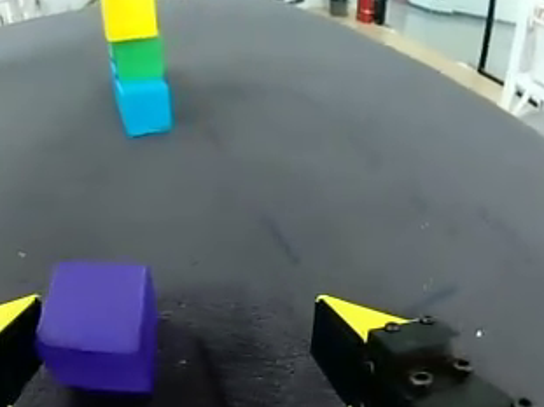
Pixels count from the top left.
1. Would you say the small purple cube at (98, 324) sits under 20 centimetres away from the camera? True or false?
True
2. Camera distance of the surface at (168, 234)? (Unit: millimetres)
152 millimetres
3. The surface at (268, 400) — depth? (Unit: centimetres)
10.2 centimetres
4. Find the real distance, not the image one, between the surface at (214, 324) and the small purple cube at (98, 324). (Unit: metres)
0.047 metres
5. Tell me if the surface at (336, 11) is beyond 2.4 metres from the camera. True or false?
True
